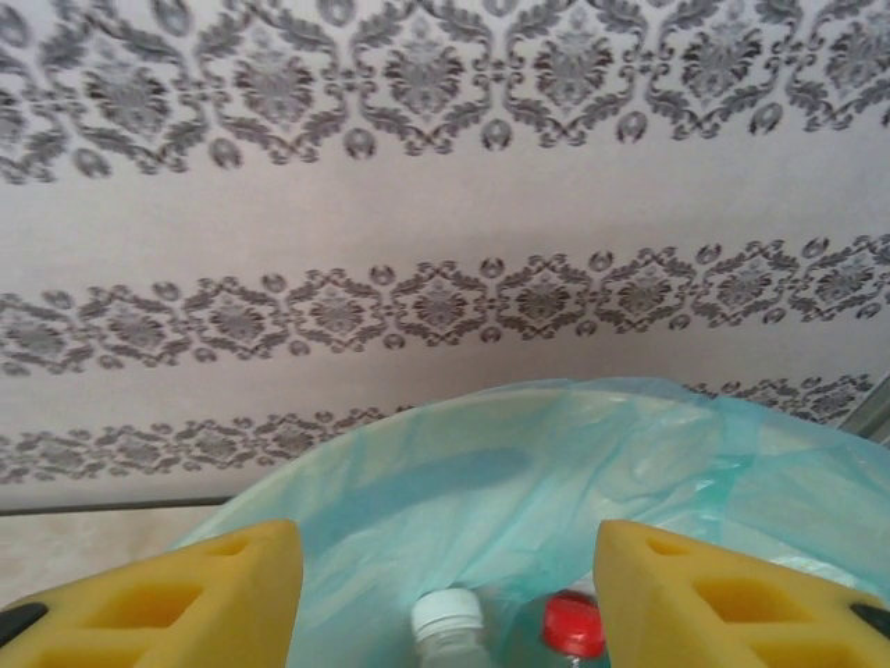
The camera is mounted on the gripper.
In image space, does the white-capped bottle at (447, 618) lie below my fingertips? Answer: yes
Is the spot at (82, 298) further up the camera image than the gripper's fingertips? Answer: yes
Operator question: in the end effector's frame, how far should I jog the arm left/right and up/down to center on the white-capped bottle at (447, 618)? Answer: 0.1 cm right and 14.8 cm down
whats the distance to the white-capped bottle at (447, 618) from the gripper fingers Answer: ~17.8 cm
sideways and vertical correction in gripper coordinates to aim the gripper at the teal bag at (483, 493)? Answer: 1.3 cm right and 6.4 cm down
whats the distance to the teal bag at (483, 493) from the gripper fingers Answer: ~10.8 cm
